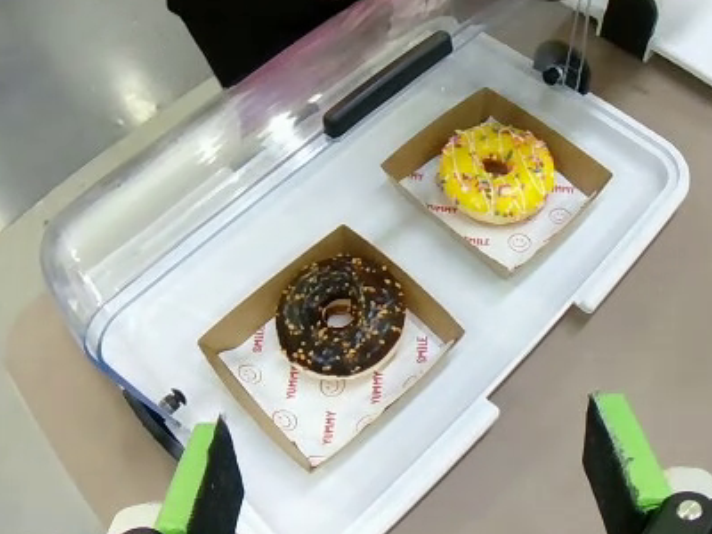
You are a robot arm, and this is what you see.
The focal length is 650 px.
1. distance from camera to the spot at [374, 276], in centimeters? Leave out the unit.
46.6
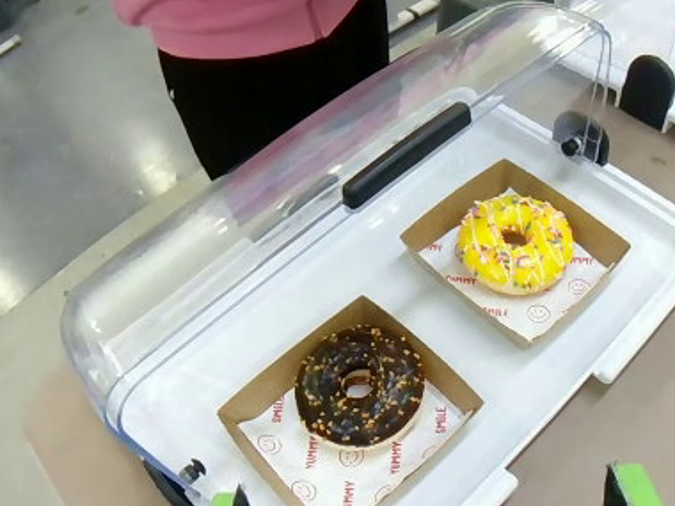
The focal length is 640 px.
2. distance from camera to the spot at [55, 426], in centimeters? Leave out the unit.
50.9
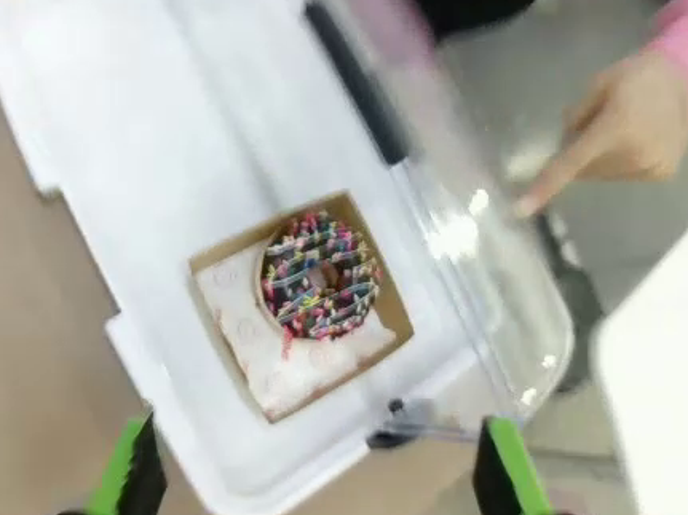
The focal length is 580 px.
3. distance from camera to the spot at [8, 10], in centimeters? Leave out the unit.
35.9
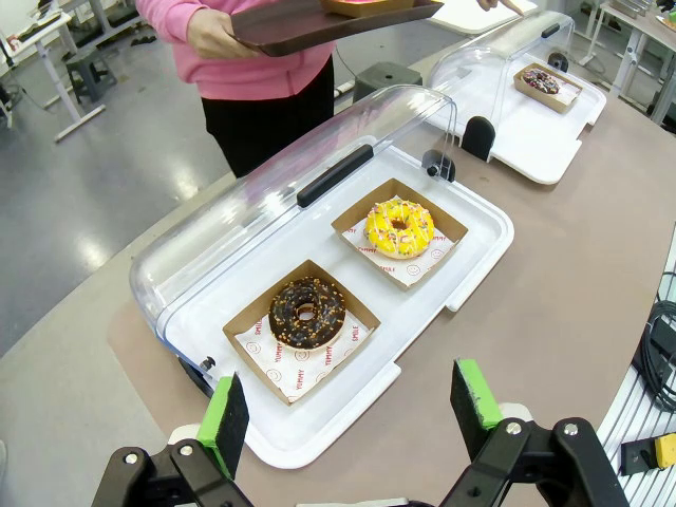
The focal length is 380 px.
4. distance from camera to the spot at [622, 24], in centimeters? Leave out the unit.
295.8
